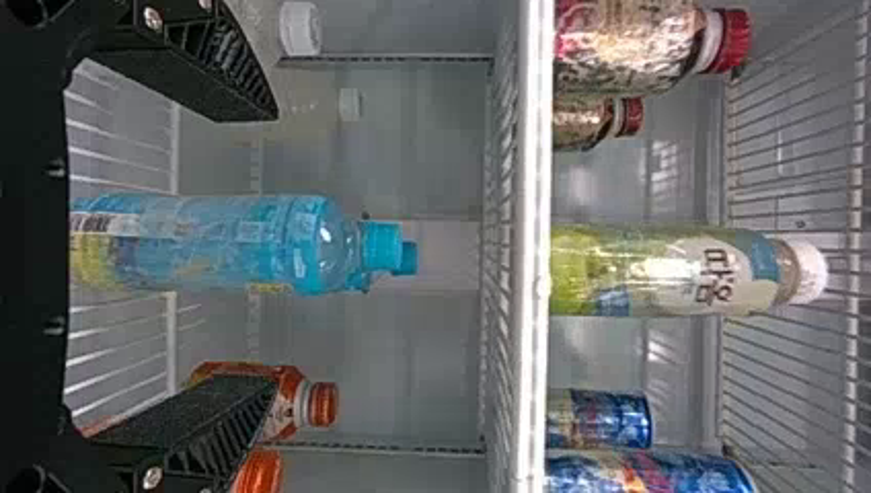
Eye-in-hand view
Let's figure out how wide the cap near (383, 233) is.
2.4 cm
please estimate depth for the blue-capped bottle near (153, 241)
26.2 cm
